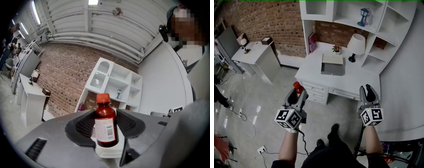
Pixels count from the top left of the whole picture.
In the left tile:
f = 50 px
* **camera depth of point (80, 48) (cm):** 128.7
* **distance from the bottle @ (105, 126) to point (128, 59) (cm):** 178.1
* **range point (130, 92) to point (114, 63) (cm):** 74.2
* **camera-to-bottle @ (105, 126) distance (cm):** 8.6
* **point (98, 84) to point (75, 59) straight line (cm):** 105.4
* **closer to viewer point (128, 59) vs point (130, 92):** point (130, 92)
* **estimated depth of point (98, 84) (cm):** 75.3
